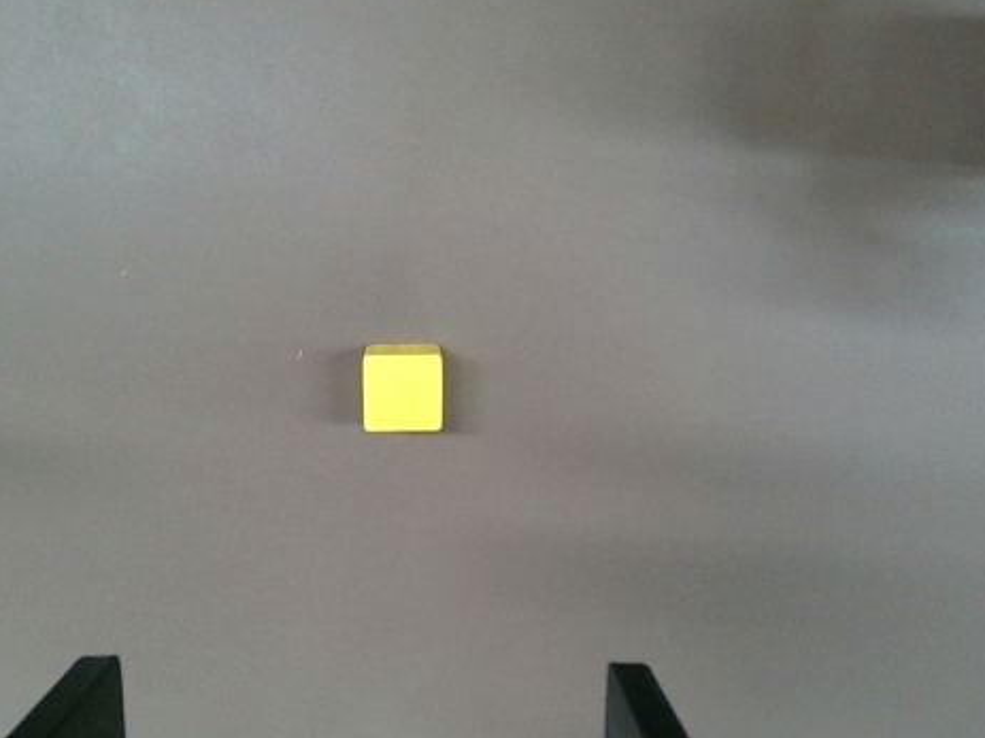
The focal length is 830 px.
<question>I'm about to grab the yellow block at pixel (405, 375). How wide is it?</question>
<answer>4.9 centimeters</answer>
